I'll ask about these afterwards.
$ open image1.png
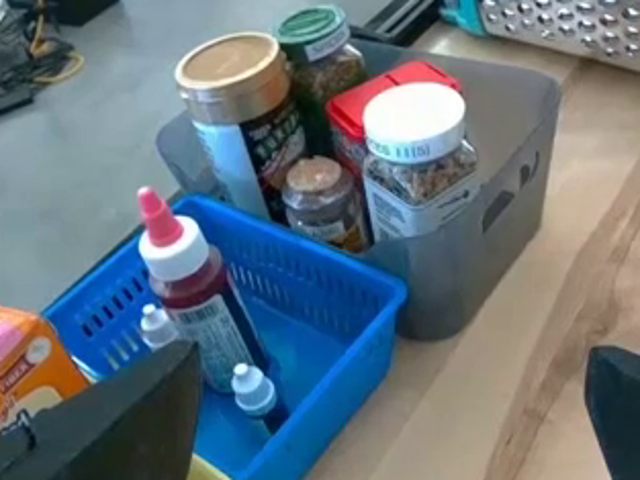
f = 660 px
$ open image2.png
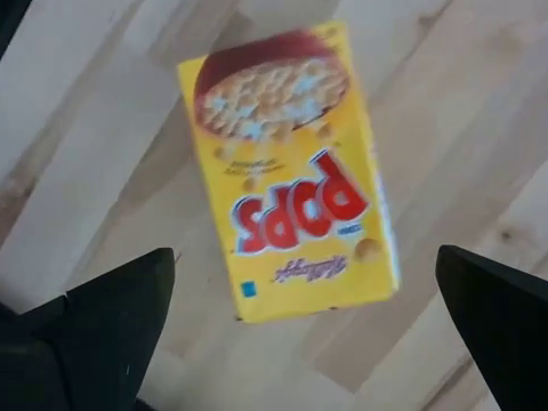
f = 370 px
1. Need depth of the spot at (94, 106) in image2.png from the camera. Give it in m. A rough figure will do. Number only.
0.2
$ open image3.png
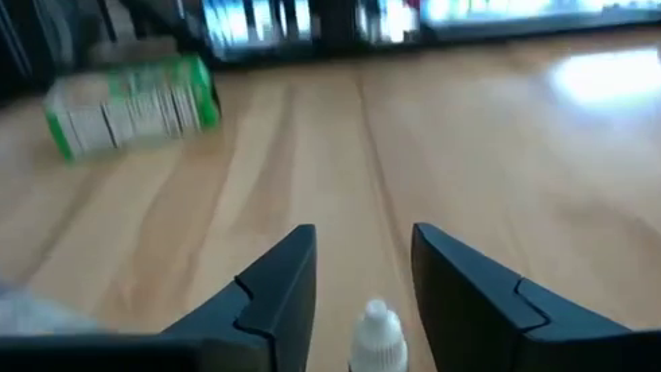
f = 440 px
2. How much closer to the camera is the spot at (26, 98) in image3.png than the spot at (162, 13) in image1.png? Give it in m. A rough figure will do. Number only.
2.4
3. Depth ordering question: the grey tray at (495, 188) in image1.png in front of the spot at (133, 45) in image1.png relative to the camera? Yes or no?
Yes
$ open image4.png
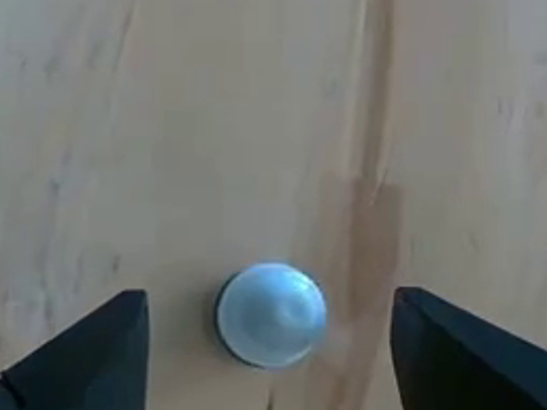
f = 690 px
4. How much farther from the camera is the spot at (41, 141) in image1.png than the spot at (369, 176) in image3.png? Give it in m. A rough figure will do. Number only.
2.1
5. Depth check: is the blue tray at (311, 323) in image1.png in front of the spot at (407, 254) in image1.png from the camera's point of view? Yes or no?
No
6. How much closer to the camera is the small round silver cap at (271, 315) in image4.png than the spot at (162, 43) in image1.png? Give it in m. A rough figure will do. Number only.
2.6
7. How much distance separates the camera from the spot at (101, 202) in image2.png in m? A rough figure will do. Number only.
0.2
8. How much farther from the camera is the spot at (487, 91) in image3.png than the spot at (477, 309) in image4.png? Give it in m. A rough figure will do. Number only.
0.2
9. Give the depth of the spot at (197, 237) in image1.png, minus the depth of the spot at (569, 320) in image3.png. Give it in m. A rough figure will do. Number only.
0.2
